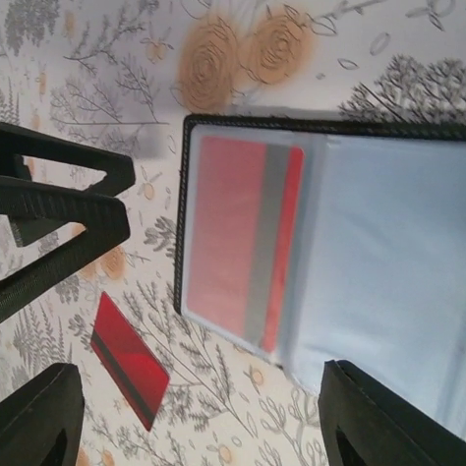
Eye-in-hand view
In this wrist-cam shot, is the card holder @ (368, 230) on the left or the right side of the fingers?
right
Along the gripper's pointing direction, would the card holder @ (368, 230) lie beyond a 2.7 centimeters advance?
yes
